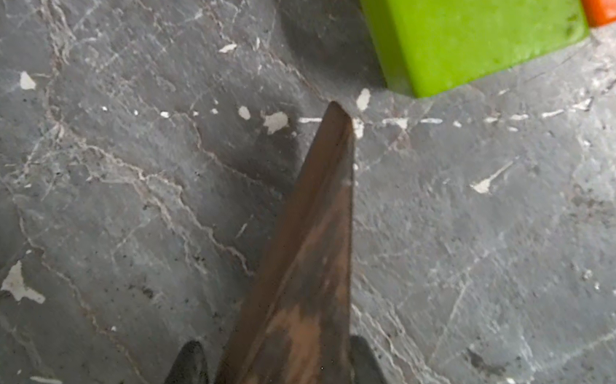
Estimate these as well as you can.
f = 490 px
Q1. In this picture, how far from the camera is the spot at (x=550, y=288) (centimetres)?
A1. It's roughly 11.8 centimetres from the lens.

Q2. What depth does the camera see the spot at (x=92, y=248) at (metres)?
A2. I'd say 0.116 metres.

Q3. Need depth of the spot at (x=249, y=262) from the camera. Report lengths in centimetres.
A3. Roughly 11.6 centimetres from the viewpoint.

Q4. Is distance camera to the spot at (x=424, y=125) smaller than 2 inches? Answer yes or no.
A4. No

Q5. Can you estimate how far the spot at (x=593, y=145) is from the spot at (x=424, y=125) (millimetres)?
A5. The distance is about 36 millimetres.

